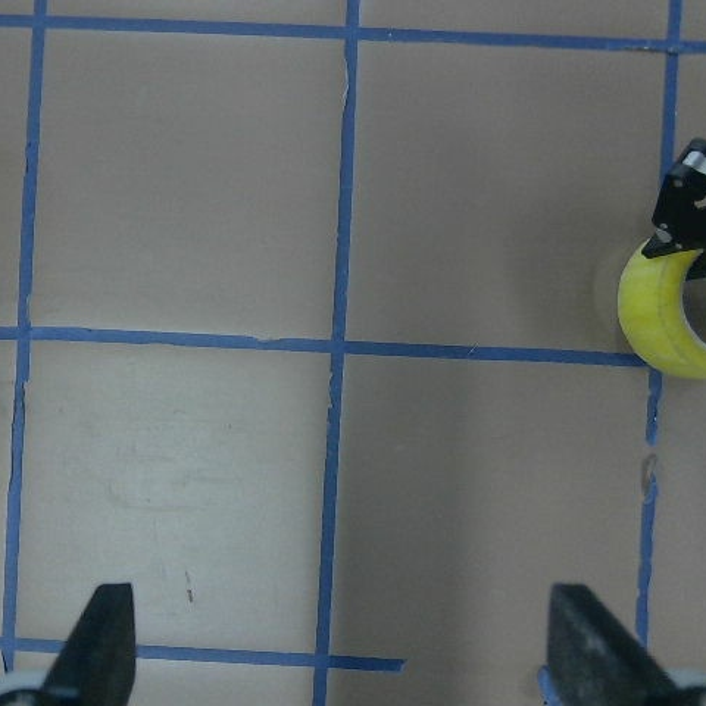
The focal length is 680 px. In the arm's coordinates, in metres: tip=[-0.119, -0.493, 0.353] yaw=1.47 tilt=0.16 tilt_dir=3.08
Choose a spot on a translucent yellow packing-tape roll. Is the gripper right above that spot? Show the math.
Translucent yellow packing-tape roll: pixel (653, 319)
Where the gripper would land: (308, 451)
Offset right in the image ~ 0.229 m
Offset up in the image ~ 0.089 m
Image right, in the arm's axes = (cos(yaw), sin(yaw)) = (cos(1.47), sin(1.47)) = (0.101, 0.995)
Image up, in the arm's axes = (-sin(yaw), cos(yaw)) = (-0.995, 0.101)
Move = offset right * image right + offset up * image up = 0.229 * (0.101, 0.995) + 0.089 * (-0.995, 0.101) = (-0.065, 0.237) m
New position = tip + move = (-0.119, -0.493) + (-0.065, 0.237) = (-0.184, -0.256) m
Length of the move = sqrt((-0.065)**2 + 0.237**2) = 0.246 m
Lined up (within 0.02 m)? 0.246 >= 0.02, so no
